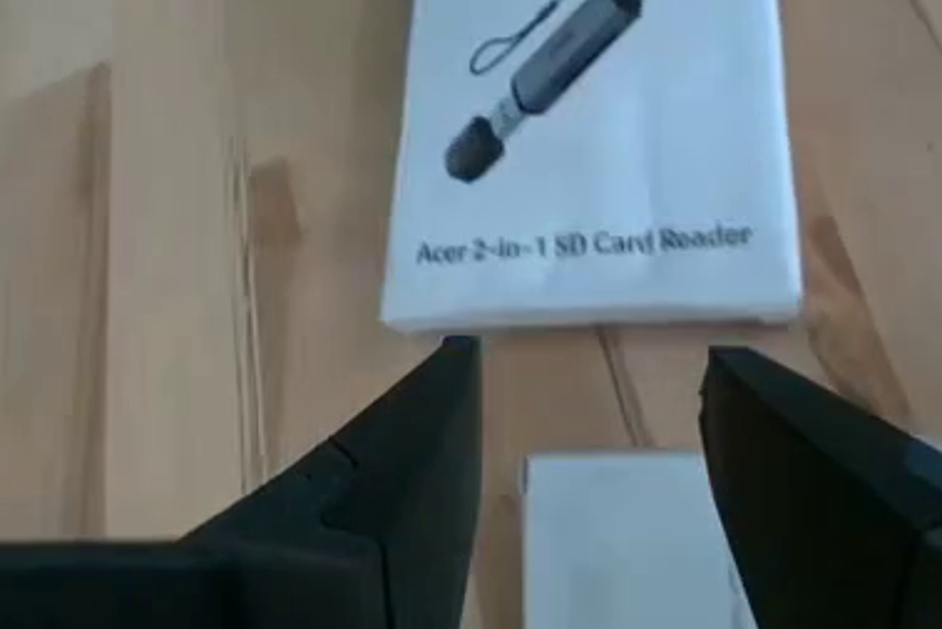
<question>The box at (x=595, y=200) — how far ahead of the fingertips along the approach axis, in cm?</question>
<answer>Close to 5.7 centimeters.</answer>
